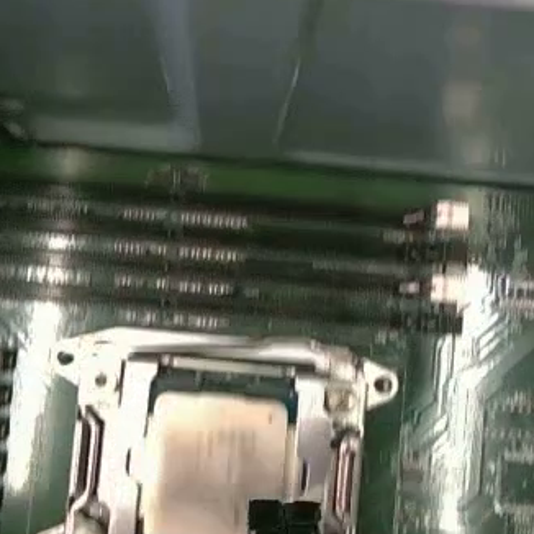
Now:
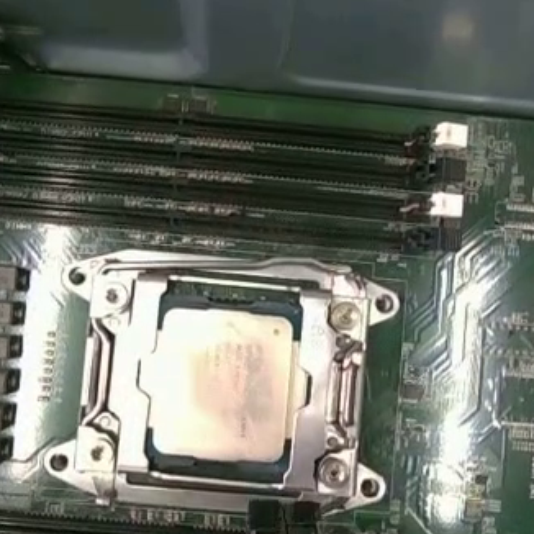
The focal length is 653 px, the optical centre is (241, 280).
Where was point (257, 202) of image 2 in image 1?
[252, 279]
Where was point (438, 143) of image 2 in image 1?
[439, 222]
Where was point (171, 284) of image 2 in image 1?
[162, 367]
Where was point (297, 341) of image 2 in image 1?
[292, 426]
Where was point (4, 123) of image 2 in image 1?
out of view
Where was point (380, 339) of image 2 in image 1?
[378, 423]
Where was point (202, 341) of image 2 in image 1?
[194, 427]
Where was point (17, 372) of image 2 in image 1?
[3, 457]
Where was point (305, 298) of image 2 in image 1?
[301, 382]
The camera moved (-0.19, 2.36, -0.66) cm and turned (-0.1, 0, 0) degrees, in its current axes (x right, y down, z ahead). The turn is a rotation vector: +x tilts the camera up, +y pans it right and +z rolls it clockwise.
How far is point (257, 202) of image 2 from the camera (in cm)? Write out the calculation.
In image 1: (252, 279)
Lens distortion: small
With the camera's turn undone = (252, 279) rotated by (0.1, 0, 0) degrees = (252, 278)
Disparity in y = 278 - 202 = 76 px
Pixels from centre = 278 - 280 = -2 px
Depth = (focal length · move down - pixels from centre · move ahead) / disparity = (653 · 2.36 - (-2) · (-0.66)) / 76 = (1541.08 - 1.32) / 76 = 1539.76 / 76 = 20.3 cm
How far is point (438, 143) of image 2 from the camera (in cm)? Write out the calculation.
In image 1: (439, 222)
Lens distortion: small
With the camera's turn undone = (439, 222) rotated by (0.1, 0, 0) degrees = (439, 221)
Disparity in y = 221 - 143 = 78 px
Pixels from centre = 221 - 280 = -59 px
Depth = (focal length · move down - pixels from centre · move ahead) / disparity = (653 · 2.36 - (-59) · (-0.66)) / 78 = (1541.08 - 38.94) / 78 = 1502.14 / 78 = 19.3 cm
